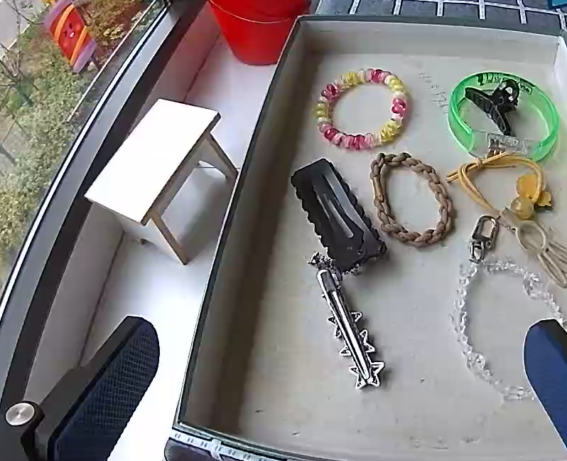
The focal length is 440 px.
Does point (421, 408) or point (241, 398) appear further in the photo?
point (241, 398)

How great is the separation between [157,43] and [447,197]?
107.2cm

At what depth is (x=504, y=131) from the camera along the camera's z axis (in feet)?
0.821

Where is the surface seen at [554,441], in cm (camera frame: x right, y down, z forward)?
(12.5, 10.5, 16.3)

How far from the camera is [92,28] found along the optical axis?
0.907 meters

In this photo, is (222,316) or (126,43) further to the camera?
(126,43)

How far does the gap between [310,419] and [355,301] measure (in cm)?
6.5

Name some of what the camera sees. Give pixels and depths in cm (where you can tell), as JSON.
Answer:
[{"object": "green bangle", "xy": [457, 129]}, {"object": "shallow grey tray", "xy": [307, 406], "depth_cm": 20.2}, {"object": "red bucket", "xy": [257, 15], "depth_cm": 105.2}, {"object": "pink-yellow bead bracelet", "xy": [397, 114]}, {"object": "white stool", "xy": [165, 178], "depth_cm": 80.5}, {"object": "silver clip", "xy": [353, 335], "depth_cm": 20.7}]

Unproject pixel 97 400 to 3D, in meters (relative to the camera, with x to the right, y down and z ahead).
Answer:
(-0.039, 0.036, 0.081)

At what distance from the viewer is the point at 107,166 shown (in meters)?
0.858

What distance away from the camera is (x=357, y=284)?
22.7 cm

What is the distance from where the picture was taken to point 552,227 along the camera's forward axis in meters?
0.217

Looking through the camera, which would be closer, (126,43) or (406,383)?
(406,383)

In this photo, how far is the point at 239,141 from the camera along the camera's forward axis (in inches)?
43.60

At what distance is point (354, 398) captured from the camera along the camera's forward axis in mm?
199

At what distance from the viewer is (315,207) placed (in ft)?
0.810

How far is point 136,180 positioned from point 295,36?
0.592 meters

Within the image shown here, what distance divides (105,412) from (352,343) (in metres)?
0.142
